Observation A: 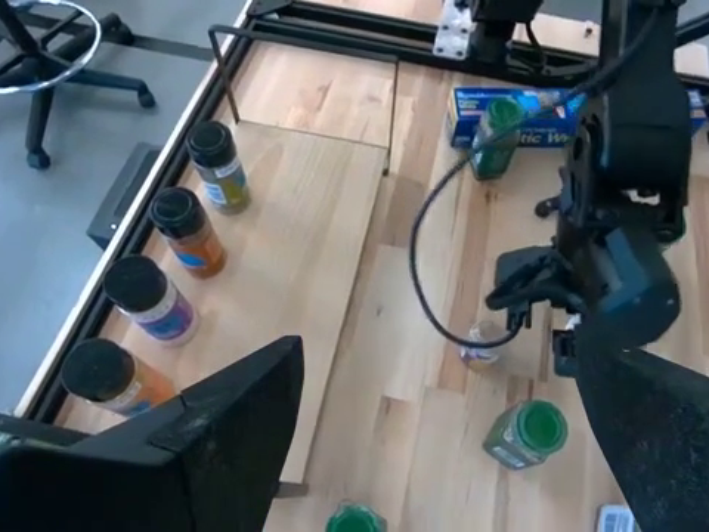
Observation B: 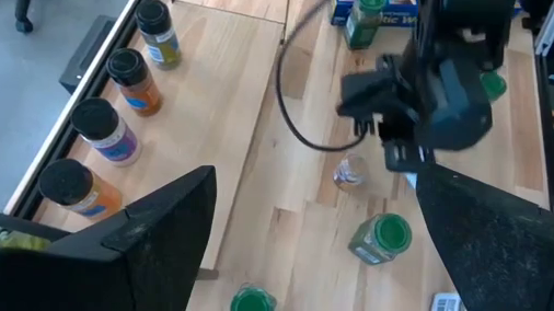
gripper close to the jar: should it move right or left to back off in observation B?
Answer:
Right.
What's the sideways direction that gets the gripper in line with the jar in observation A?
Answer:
Left.
